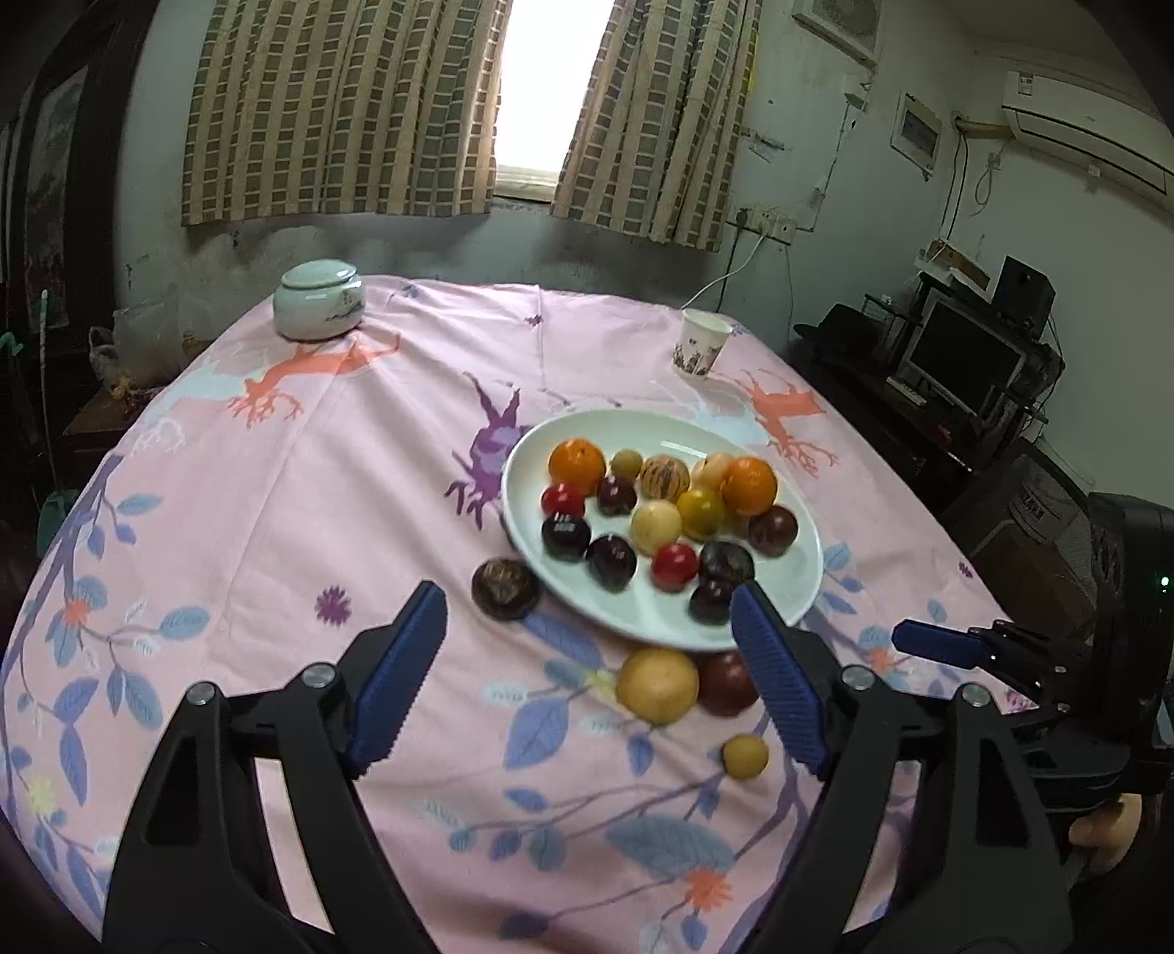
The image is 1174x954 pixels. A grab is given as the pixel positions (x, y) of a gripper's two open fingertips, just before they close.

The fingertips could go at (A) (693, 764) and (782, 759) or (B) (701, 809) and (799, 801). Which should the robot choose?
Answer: A

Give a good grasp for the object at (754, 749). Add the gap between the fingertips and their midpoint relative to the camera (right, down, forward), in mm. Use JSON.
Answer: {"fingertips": [[702, 753], [773, 756]], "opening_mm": 46, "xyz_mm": [86, 163, 205]}

